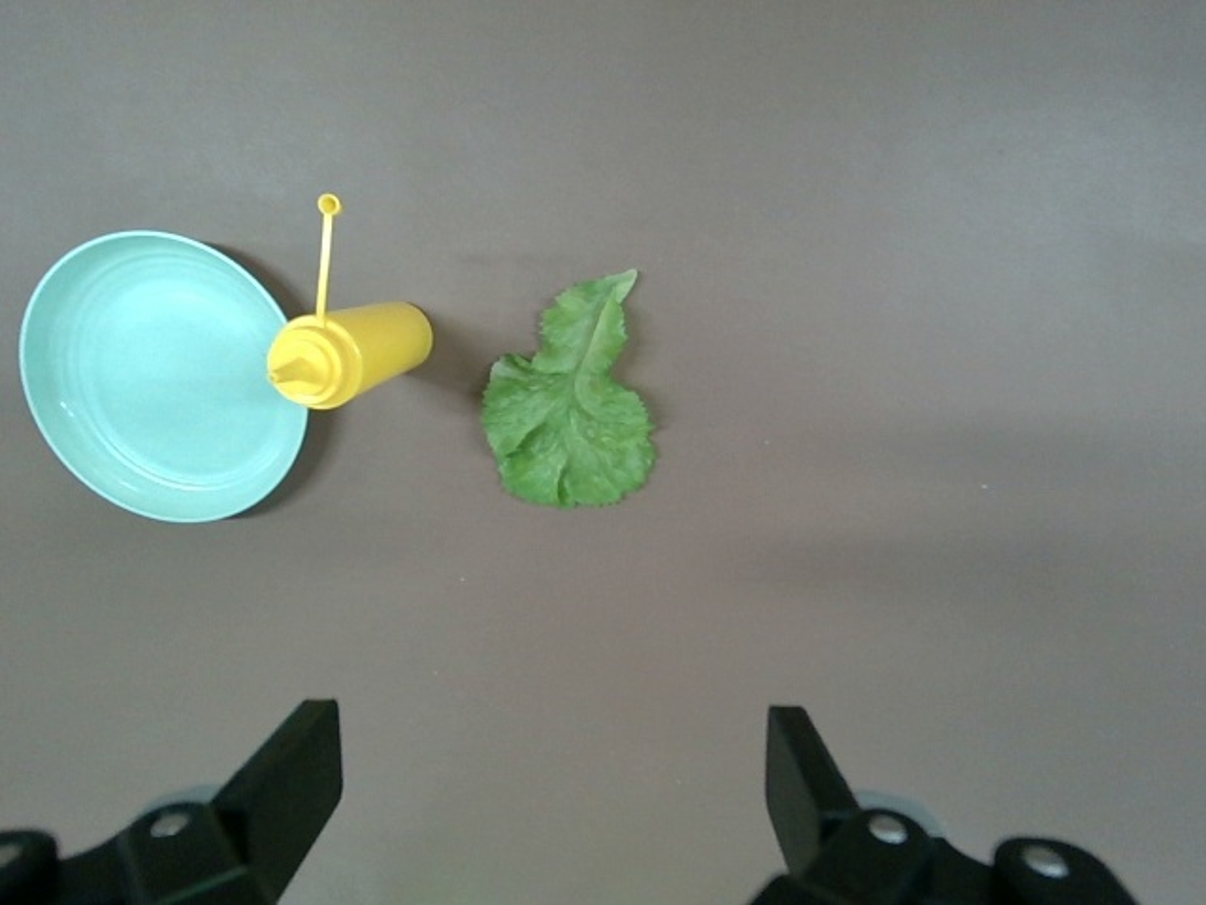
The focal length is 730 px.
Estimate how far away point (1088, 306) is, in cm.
47.6
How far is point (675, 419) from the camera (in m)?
0.508
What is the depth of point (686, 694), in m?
0.562
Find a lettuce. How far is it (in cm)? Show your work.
Location: (566, 400)
Edges: (553, 301), (577, 506)
Size in pixels = sqrt((577 - 553)**2 + (506 - 301)**2) = 206 px
Physical size ~ 14.3 cm
Depth = focal length * physical size / size in pixels = 730 * 14.3 / 206 = 50.7 cm
